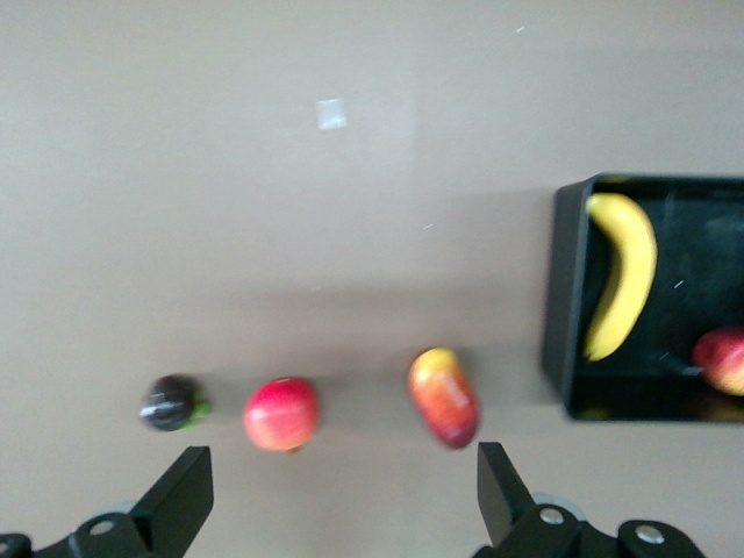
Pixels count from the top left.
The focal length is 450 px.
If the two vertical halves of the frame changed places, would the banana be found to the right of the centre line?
no
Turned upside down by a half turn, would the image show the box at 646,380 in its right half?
no
